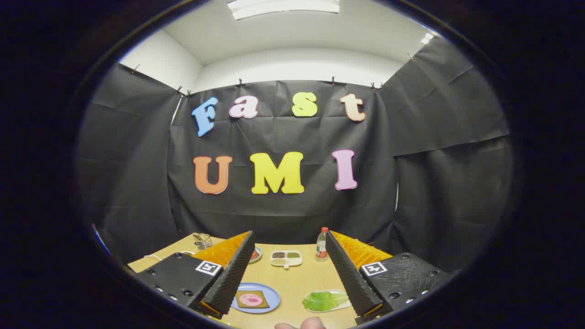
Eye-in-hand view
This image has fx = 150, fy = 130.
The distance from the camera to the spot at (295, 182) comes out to 38.3 inches.
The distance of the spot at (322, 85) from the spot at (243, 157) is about 36.8 inches.
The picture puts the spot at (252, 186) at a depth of 37.8 inches.
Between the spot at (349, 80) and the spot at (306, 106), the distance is 23.7 inches.
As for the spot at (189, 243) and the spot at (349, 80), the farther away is the spot at (349, 80).
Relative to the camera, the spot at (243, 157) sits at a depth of 38.5 inches.
